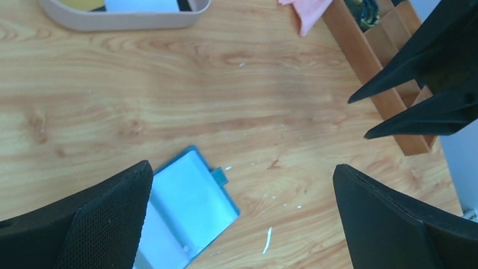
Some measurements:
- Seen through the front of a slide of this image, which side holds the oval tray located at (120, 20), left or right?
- left
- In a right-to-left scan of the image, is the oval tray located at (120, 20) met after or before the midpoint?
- after
